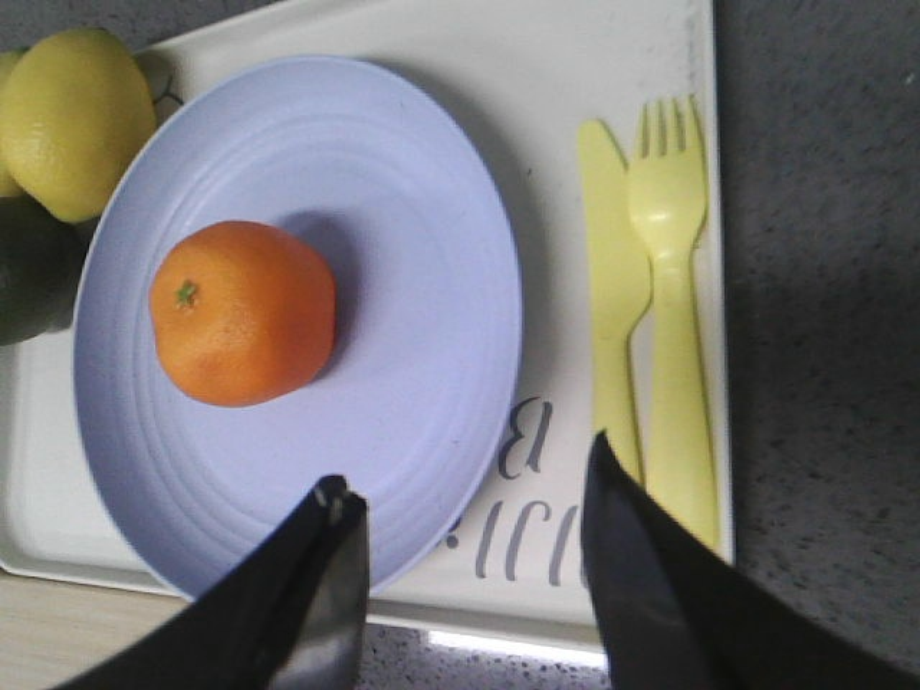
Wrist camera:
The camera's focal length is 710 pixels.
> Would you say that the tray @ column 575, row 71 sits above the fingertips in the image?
yes
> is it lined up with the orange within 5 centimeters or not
no
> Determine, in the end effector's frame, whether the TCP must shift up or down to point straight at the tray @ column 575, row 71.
up
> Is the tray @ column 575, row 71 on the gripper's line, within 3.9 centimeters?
no
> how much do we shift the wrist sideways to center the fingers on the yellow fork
7.1 centimeters right
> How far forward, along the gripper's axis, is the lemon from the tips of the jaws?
22.2 centimeters
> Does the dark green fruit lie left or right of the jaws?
left
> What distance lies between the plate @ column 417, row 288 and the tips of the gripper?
18.1 centimeters
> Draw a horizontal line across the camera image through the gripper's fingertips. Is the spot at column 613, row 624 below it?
yes
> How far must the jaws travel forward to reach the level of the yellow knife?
14.1 centimeters
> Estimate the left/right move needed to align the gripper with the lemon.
17.1 centimeters left
